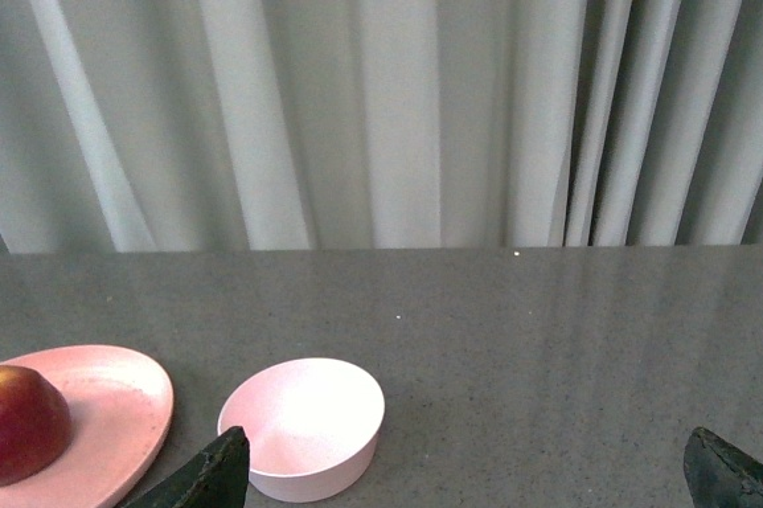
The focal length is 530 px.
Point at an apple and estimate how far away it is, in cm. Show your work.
Pixel: (36, 430)
Edges: (36, 371), (36, 471)
Size in pixels = 471 - 371 = 100 px
Physical size ≈ 7.6 cm
Depth = focal length × physical size / size in pixels = 530 × 7.6 / 100 = 40.3 cm
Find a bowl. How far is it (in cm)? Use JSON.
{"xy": [310, 413], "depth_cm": 44.9}
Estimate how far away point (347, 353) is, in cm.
52.9
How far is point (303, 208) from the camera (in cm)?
70.9
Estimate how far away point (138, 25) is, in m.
0.587
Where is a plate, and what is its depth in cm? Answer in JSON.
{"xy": [115, 389], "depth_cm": 47.8}
